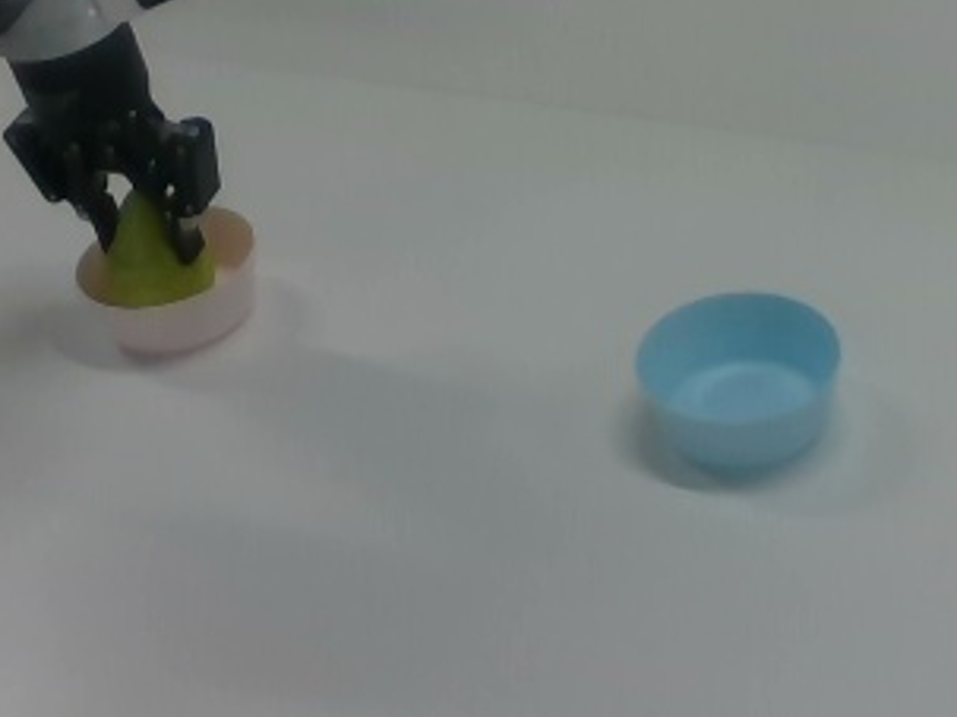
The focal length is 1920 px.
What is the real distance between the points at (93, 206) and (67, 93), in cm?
12.4
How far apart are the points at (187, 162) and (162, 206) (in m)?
0.049
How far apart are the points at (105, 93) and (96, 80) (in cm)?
1.1
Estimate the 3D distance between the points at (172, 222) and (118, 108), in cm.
9.4
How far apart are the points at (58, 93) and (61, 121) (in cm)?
2.1
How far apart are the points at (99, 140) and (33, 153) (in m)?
0.058
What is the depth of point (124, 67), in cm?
114.7
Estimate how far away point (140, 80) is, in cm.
116.3
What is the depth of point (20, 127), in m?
1.208
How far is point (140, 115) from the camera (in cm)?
116.4
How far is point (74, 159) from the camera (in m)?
1.194
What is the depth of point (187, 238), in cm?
122.3
